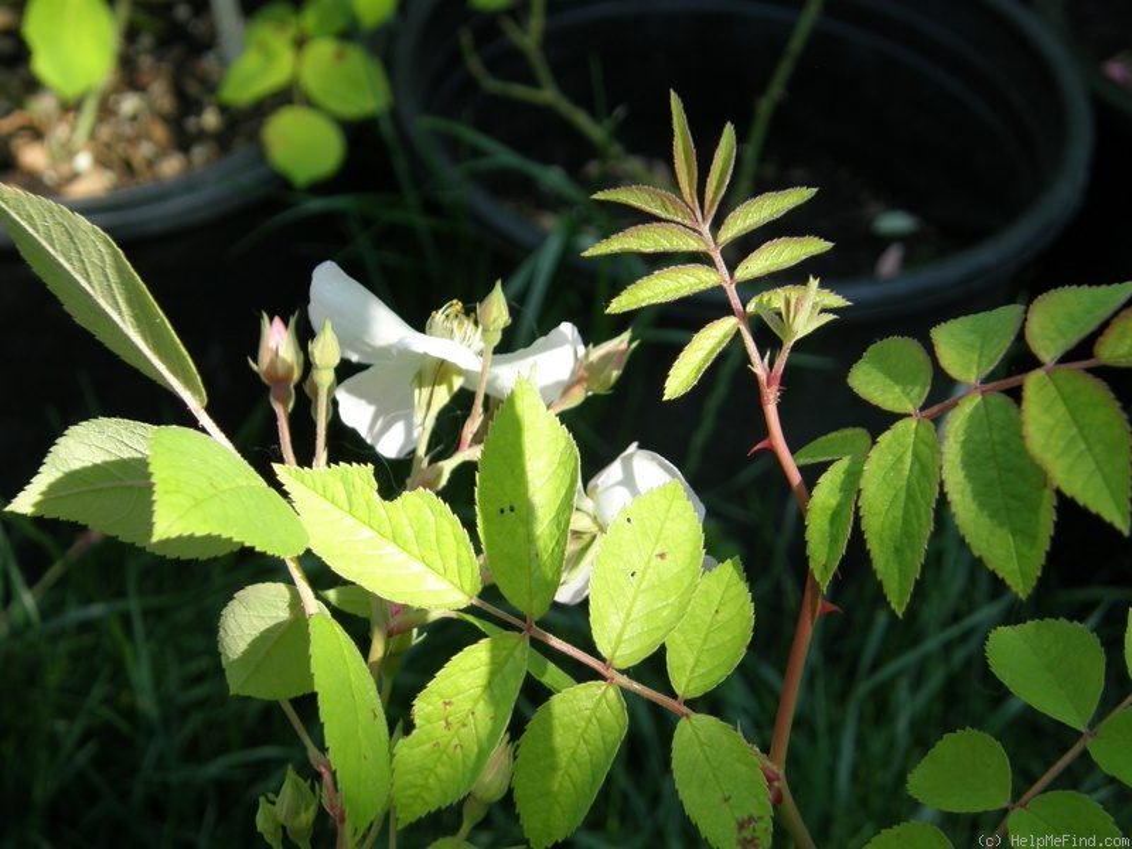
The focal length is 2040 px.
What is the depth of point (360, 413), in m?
0.352
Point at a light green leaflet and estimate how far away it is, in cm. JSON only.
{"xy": [527, 500], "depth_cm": 29.0}
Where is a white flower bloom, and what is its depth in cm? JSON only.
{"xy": [415, 353], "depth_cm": 33.6}
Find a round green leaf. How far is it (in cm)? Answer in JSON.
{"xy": [1050, 668], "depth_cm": 32.7}
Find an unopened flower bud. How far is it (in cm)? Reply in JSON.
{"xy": [279, 353], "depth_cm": 33.2}
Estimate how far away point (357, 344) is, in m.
0.335
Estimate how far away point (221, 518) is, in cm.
27.1
